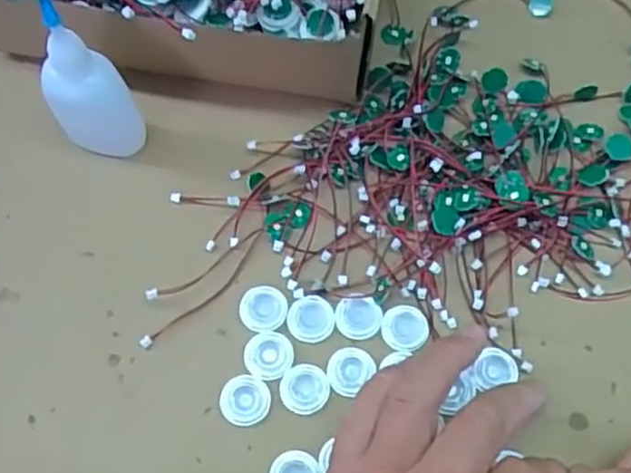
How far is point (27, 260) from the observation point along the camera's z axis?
0.359 metres

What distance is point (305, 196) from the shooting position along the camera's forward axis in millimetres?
370

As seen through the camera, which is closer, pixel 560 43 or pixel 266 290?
pixel 266 290

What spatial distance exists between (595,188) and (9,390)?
1.003 feet

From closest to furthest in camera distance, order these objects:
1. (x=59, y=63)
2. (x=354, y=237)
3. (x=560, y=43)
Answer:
(x=59, y=63), (x=354, y=237), (x=560, y=43)

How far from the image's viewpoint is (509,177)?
36.1cm

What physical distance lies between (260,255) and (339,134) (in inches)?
2.99

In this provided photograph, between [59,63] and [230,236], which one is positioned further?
[230,236]

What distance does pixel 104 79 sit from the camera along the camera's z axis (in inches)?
13.34

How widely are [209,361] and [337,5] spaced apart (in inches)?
7.59

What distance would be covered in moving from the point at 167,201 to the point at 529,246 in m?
0.188

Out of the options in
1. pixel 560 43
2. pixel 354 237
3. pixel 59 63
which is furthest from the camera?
pixel 560 43

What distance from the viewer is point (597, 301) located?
35.3 centimetres

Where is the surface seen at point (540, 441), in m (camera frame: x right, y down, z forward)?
(0.105, 0.095, 0.328)

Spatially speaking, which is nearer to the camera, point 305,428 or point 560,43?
point 305,428

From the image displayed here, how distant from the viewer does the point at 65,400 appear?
0.338 meters

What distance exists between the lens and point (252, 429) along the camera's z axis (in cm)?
33.3

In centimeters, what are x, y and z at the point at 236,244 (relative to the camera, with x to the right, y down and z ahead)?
(-4.0, 0.4, 36.4)

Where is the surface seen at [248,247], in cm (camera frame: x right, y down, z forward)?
(-3.4, 0.6, 36.4)

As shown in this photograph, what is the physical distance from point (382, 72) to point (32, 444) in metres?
0.254

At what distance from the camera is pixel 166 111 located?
38.9 cm

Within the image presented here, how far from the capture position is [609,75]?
1.320ft

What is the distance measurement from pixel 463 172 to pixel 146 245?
167mm
